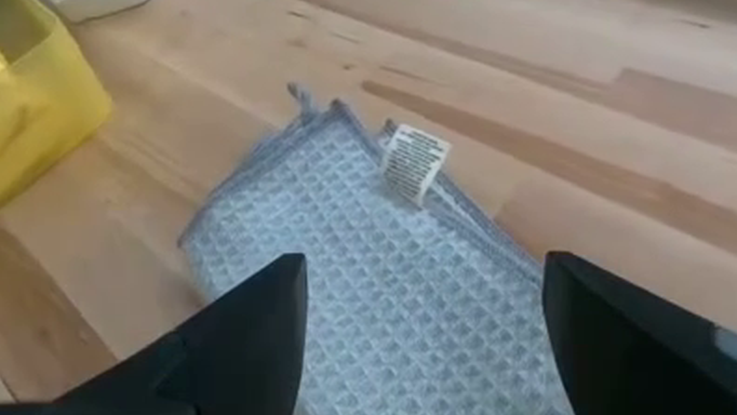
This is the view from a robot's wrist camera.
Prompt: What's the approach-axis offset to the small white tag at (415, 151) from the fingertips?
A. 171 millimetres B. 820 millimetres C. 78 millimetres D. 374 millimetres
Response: A

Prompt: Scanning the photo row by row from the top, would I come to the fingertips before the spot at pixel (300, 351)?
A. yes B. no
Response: A

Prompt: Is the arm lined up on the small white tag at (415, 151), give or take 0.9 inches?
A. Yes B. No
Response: B

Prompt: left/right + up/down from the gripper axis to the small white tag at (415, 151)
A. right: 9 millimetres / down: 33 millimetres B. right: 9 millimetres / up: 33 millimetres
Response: A

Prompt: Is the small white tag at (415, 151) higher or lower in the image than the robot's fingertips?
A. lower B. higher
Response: B

